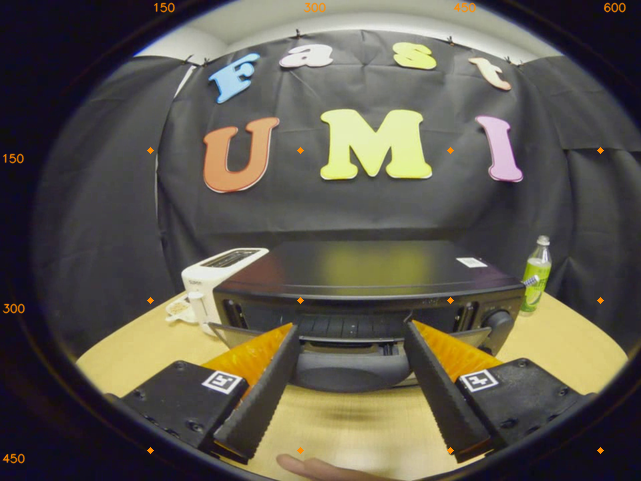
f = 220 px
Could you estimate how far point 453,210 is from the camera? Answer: 55.1 cm
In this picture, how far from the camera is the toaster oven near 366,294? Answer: 17.2 cm
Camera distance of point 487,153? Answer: 50.5 cm
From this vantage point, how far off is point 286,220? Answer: 65.2 cm
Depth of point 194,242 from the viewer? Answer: 74.8 cm
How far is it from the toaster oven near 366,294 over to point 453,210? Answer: 53.7 cm
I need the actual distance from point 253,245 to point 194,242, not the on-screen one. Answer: 28.4 cm
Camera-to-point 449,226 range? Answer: 55.7 cm
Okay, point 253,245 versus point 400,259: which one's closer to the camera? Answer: Point 400,259
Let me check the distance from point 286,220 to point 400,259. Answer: 45.3 cm
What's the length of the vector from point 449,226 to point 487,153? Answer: 33.3 cm
